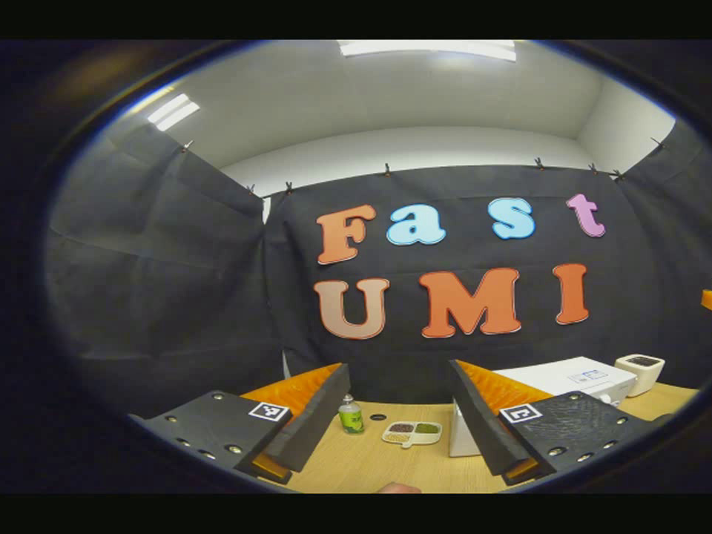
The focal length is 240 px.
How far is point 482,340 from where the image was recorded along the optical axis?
627mm

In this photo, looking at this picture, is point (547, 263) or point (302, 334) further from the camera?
point (302, 334)

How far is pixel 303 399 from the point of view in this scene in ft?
0.283

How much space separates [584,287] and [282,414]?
34.20 inches

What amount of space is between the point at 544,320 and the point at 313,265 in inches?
32.85

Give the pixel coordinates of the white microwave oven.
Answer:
(568,382)

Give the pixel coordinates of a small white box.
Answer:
(640, 370)

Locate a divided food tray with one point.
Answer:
(411,434)

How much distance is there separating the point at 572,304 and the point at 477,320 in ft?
1.137

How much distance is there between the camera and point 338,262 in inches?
32.61

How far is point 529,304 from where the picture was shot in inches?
23.07

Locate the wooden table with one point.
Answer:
[376,467]

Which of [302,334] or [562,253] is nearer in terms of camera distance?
[562,253]

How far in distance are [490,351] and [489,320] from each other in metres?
0.118

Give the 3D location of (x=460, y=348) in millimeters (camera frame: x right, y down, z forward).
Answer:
(319, 291, 648)

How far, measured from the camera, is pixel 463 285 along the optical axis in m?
0.662

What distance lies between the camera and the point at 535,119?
0.631m

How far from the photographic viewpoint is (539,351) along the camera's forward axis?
55.9cm

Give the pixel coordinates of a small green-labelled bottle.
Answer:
[351, 415]

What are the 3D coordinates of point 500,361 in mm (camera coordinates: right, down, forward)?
(460, 352, 604)

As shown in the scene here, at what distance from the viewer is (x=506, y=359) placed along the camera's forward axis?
60.0 cm
